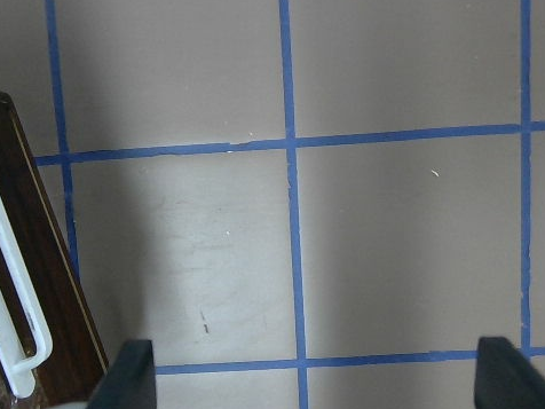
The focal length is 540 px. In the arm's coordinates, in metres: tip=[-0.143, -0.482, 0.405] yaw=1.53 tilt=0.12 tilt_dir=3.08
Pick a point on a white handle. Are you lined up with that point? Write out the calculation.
White handle: at (18, 366)
Going straight down, the gripper lands at: (295, 224)
Error right in the picture ≈ -0.213 m
Error up in the picture ≈ -0.089 m
Picture right, in the arm's axes = (cos(yaw), sin(yaw)) = (cos(1.53), sin(1.53)) = (0.041, 0.999)
Picture up, in the arm's axes = (-sin(yaw), cos(yaw)) = (-0.999, 0.041)
Move = error right × picture right + error up × picture up = -0.213 × (0.041, 0.999) + (-0.089) × (-0.999, 0.041) = (0.080, -0.216) m
New position = tip + move = (-0.143, -0.482) + (0.080, -0.216) = (-0.063, -0.698) m
Length of the move = √(0.080² + (-0.216)²) = 0.230 m
Lined up (within 0.02 m)? 0.230 ≥ 0.02, so no
